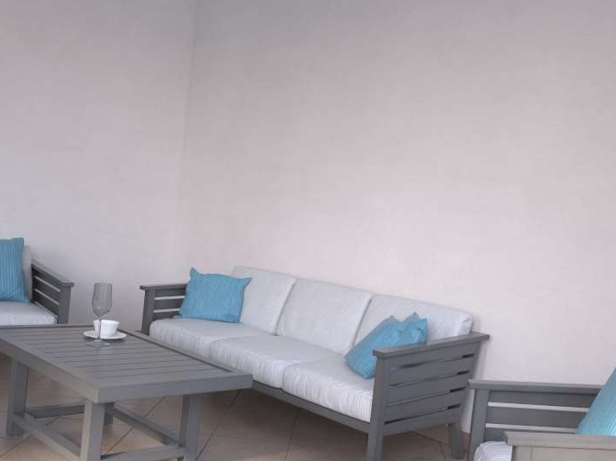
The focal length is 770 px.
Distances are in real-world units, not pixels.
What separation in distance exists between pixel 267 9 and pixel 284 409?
285 cm

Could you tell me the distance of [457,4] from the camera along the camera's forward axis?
14.0 ft

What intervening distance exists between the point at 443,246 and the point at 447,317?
48 cm

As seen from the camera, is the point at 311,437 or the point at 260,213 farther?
the point at 260,213

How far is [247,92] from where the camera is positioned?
567 centimetres

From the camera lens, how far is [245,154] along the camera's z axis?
5.65 m

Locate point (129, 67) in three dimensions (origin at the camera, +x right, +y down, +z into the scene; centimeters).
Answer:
(-135, -124, 591)

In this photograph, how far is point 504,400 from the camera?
116 inches

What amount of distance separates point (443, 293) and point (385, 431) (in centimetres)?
102

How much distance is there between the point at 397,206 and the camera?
4510 mm

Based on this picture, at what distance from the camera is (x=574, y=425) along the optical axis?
2.93 meters

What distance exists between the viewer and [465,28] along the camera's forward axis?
4218 mm

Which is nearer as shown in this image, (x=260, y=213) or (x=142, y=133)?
(x=260, y=213)

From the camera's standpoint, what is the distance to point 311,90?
5139 mm

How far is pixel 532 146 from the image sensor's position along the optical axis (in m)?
3.85

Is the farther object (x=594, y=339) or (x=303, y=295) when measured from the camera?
(x=303, y=295)

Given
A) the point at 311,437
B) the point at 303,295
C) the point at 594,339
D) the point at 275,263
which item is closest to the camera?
the point at 594,339

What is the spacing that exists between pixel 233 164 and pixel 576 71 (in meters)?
2.78

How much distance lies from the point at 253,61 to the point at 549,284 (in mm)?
2902

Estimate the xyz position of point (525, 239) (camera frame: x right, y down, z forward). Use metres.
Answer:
(1.11, 0.05, 3.85)

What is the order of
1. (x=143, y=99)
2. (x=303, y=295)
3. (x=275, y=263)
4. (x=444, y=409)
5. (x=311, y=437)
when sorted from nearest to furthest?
1. (x=444, y=409)
2. (x=311, y=437)
3. (x=303, y=295)
4. (x=275, y=263)
5. (x=143, y=99)

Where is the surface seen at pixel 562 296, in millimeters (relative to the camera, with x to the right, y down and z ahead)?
(1237, 323, 3677)

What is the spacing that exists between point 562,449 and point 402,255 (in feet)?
7.63
